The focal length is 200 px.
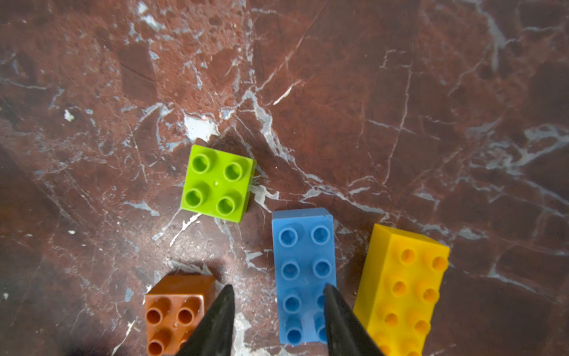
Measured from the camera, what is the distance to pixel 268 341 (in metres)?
0.127

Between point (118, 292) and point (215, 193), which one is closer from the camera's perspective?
point (215, 193)

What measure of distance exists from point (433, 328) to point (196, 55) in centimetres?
21.3

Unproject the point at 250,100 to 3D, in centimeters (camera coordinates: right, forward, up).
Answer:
(-1.7, 11.8, 4.3)

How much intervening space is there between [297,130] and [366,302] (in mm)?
100

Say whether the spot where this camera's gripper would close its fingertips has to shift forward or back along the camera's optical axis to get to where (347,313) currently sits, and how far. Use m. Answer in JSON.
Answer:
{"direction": "back", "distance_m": 0.020}

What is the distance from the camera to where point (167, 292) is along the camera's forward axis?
107mm

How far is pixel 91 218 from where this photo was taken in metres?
0.122

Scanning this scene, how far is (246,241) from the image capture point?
12.3 cm

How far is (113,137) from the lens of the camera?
119 millimetres

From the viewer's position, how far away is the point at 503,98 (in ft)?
0.384

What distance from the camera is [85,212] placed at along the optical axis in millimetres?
122

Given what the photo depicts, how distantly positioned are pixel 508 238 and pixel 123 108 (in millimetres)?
244

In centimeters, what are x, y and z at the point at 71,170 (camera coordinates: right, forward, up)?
(-12.5, 12.0, 0.5)

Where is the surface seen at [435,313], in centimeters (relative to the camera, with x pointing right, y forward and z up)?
(9.9, 12.6, -7.9)

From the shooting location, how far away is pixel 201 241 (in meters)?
0.123

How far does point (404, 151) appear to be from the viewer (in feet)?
0.391

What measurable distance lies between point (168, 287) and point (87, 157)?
87mm

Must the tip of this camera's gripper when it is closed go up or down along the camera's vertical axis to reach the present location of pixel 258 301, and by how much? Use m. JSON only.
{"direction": "down", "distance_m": 0.021}

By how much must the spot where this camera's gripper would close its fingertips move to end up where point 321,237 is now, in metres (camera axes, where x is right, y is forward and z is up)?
(0.022, 0.007, 0.023)

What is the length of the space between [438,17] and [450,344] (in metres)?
0.186

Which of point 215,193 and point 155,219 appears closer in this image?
point 215,193

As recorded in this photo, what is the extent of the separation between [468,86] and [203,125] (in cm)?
15.8

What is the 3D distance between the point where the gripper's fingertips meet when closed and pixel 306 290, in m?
0.017
